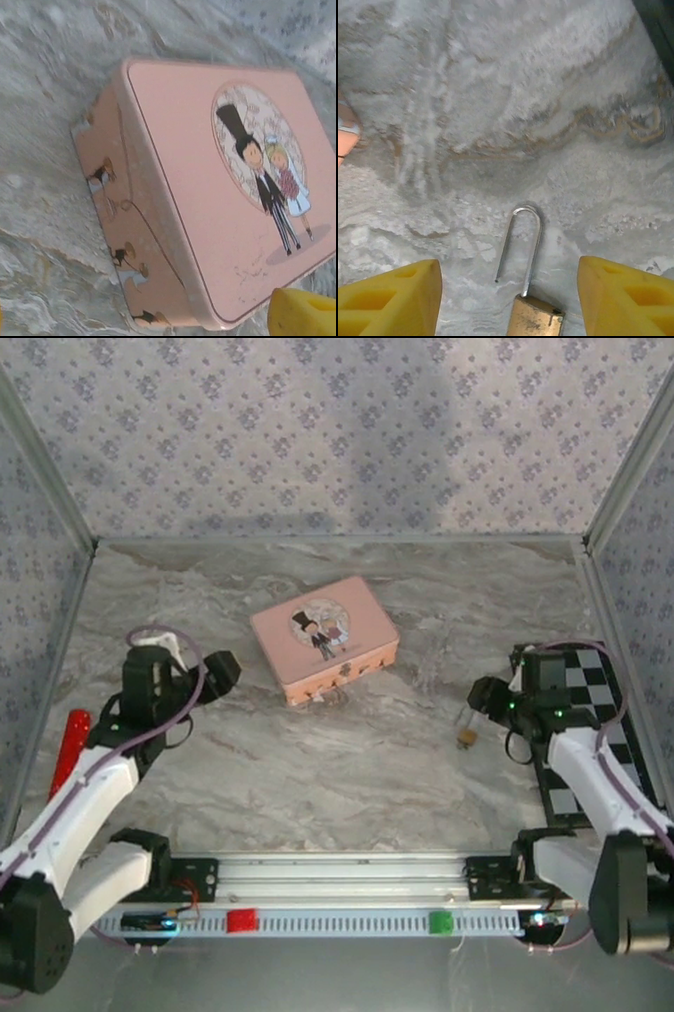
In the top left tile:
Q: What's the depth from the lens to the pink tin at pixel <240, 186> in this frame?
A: ~25.4 centimetres
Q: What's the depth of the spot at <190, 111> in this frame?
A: ~24.9 centimetres
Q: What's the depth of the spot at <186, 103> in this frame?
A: ~24.9 centimetres
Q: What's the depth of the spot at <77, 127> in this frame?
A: ~27.1 centimetres
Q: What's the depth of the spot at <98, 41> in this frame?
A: ~34.0 centimetres
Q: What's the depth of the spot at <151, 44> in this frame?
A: ~39.1 centimetres
